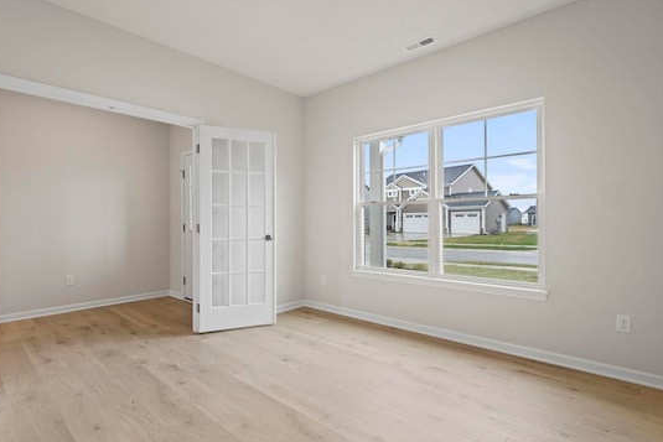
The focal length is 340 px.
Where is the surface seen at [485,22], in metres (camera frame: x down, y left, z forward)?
(-1.68, -1.30, 3.02)

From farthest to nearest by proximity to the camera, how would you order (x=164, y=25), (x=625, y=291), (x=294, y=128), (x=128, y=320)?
1. (x=294, y=128)
2. (x=128, y=320)
3. (x=164, y=25)
4. (x=625, y=291)

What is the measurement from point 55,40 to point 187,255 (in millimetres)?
3010

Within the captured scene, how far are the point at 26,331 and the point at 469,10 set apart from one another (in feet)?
17.0

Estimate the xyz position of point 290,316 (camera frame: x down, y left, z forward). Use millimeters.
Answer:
(1183, 513, 4148)

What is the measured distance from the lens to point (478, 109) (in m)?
3.22

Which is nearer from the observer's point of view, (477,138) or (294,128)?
(477,138)

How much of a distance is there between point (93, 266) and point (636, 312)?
5782 mm

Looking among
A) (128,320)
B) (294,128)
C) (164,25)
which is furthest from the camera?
(294,128)

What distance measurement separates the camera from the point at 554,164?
2.84 metres

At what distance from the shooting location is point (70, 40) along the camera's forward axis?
2.77 meters

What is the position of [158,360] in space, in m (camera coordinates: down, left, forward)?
(1.16, 1.44, 2.72)

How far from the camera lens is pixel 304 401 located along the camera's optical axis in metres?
2.14

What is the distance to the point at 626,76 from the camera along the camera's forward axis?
256cm

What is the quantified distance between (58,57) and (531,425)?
4218mm

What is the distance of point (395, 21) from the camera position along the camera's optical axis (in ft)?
9.79

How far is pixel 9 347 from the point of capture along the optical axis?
2936 millimetres

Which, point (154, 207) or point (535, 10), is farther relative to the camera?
point (154, 207)

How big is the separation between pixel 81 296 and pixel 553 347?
535 cm

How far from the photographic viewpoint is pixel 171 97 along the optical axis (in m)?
3.40

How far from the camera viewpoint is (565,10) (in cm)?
280

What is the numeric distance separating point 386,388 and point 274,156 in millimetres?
2695

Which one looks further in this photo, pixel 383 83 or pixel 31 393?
pixel 383 83
